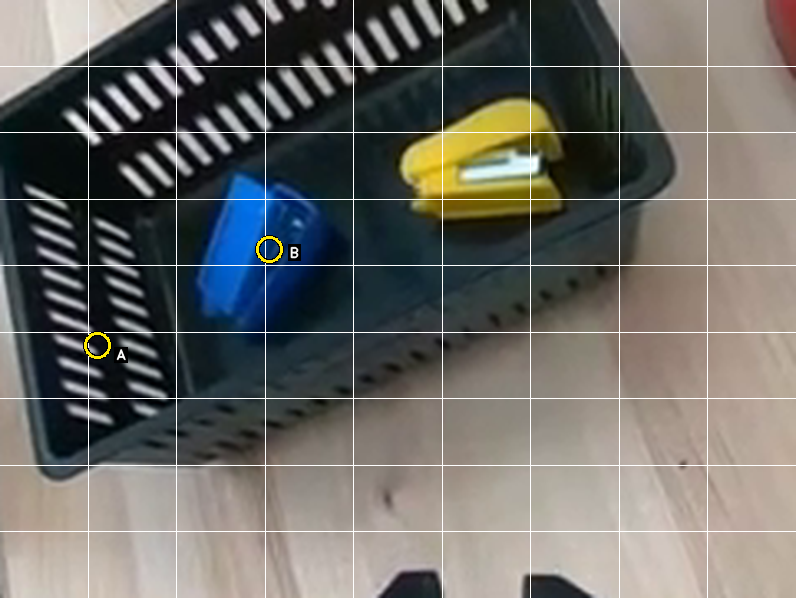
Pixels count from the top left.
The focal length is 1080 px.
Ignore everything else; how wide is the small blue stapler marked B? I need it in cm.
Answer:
2.8 cm.
